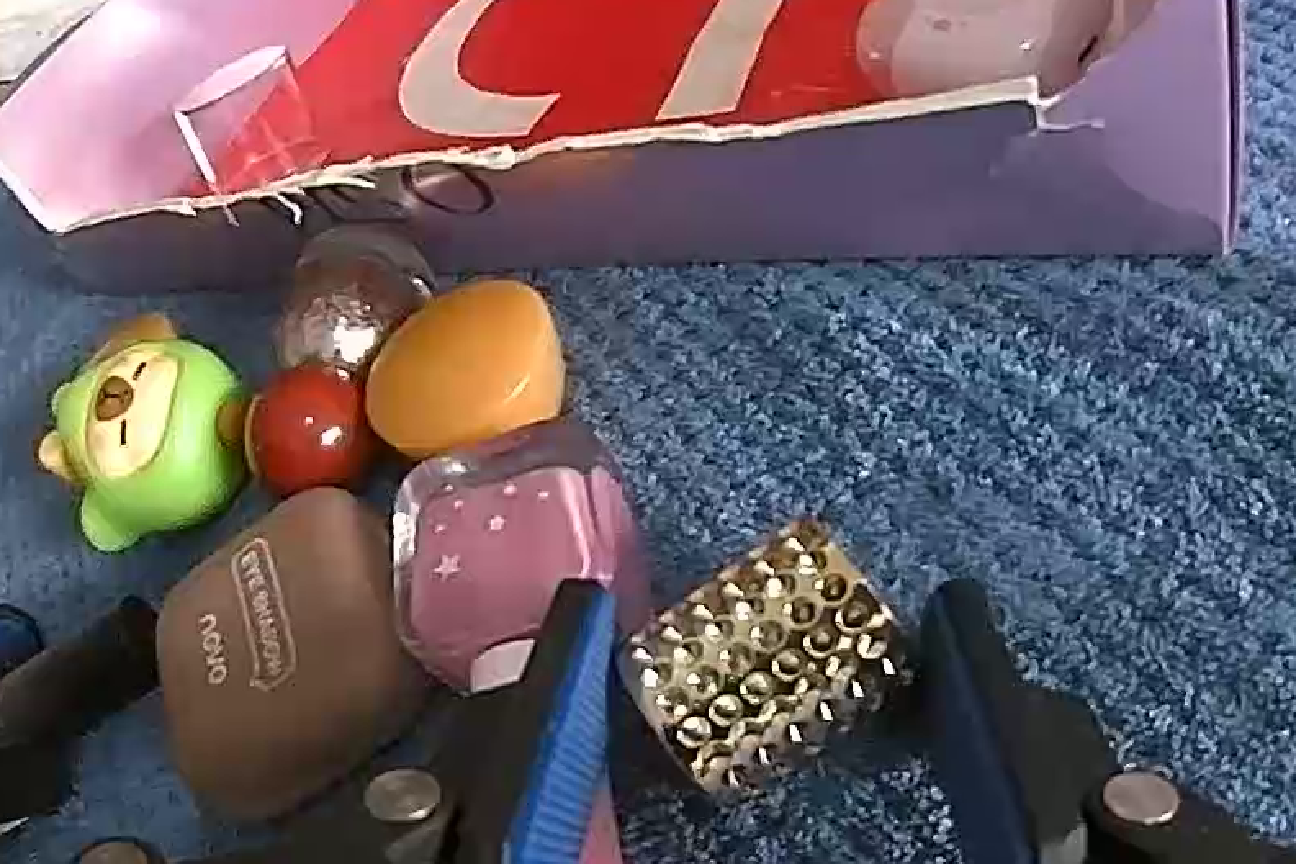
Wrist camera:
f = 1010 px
Which of the pale pink rounded gadget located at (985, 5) or the gold studded block located at (784, 648) would a wiper moving upward from the image's bottom border reach sooner? -> the gold studded block
If motion from the pale pink rounded gadget's position to the gold studded block located at (784, 648)'s position continued one more equal step, would it end up to the right or left of the gold studded block located at (784, 648)? -> left
Does nudging the pale pink rounded gadget on its right side, as the camera sees it, move it farther or closer, relative to the gold studded block located at (784, 648)? -> closer
With col = int(2 * x / width), which index would the pink cardboard box located at (1131, 161) get, column 1 or column 0? -> column 1
To get the pale pink rounded gadget sharp after focusing on the gold studded block located at (784, 648), would the focus have to move farther out? -> yes
A robot ignoring depth compares the image sizes of the pale pink rounded gadget and the gold studded block located at (784, 648). Would it underestimate or overestimate the true size of the pale pink rounded gadget relative to the gold studded block located at (784, 648)? -> underestimate
